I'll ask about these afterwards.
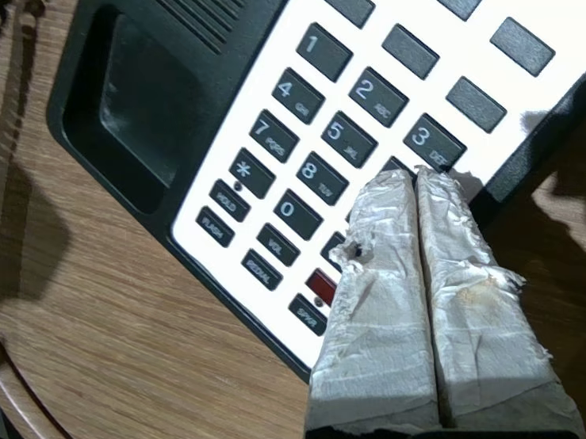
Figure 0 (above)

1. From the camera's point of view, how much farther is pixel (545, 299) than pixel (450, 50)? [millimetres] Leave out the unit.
36
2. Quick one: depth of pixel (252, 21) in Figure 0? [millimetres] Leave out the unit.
147
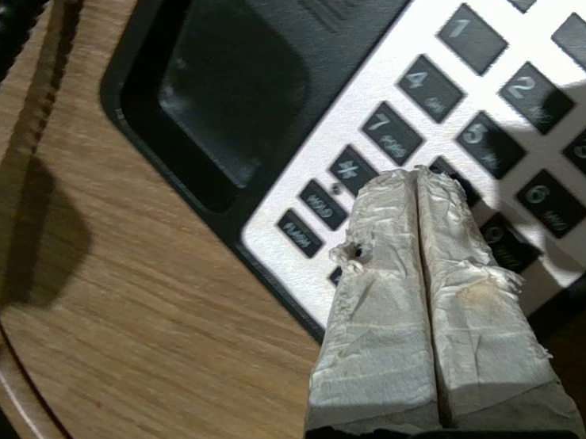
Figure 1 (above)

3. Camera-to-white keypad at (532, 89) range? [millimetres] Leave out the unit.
106
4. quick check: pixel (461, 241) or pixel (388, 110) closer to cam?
pixel (461, 241)
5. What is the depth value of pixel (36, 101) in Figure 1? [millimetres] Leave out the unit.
224
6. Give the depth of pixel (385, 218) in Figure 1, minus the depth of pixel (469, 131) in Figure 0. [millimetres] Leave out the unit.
-22
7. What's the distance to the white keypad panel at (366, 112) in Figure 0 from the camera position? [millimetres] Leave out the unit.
136
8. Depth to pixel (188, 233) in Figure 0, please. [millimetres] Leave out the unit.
180
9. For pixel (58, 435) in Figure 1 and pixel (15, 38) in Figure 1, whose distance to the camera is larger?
pixel (58, 435) in Figure 1
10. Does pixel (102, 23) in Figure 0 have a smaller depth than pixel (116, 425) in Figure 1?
yes
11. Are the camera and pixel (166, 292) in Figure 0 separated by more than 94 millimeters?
yes
